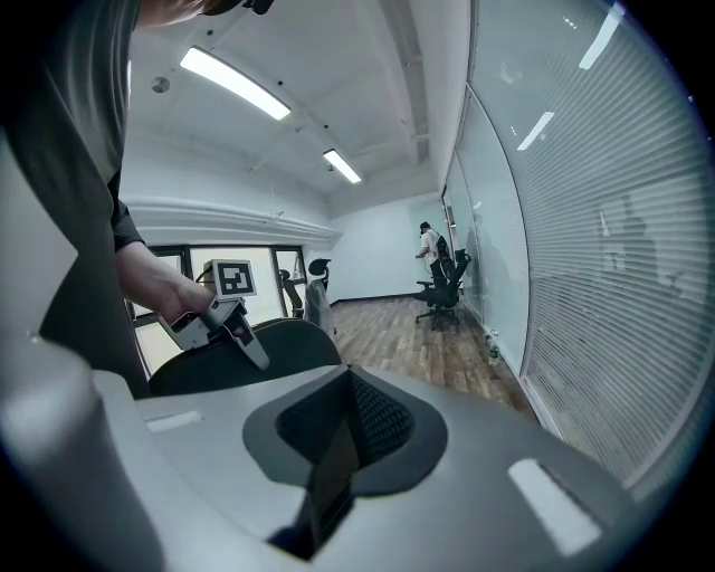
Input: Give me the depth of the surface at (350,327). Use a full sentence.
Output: The distance from the camera to the surface at (350,327) is 298 cm.
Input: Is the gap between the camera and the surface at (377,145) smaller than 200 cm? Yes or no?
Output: no
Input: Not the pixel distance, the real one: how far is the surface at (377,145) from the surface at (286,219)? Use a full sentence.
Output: The direct distance between the surface at (377,145) and the surface at (286,219) works out to 236 cm.
